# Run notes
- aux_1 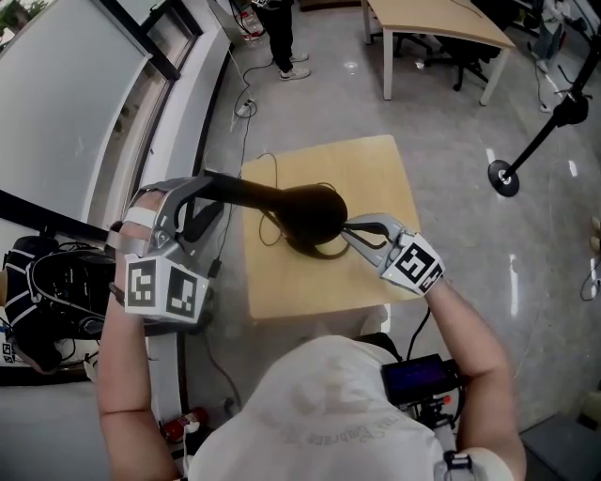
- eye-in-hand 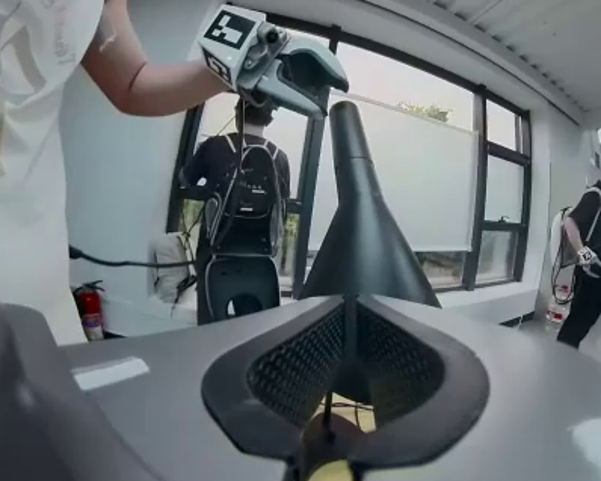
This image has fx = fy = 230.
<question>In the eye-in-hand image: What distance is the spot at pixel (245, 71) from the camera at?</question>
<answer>Approx. 0.24m</answer>
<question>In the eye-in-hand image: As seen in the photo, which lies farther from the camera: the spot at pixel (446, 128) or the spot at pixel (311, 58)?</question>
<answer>The spot at pixel (446, 128)</answer>
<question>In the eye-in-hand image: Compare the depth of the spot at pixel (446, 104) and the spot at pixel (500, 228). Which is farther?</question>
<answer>The spot at pixel (500, 228)</answer>
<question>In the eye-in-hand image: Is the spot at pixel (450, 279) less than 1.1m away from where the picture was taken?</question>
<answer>No</answer>
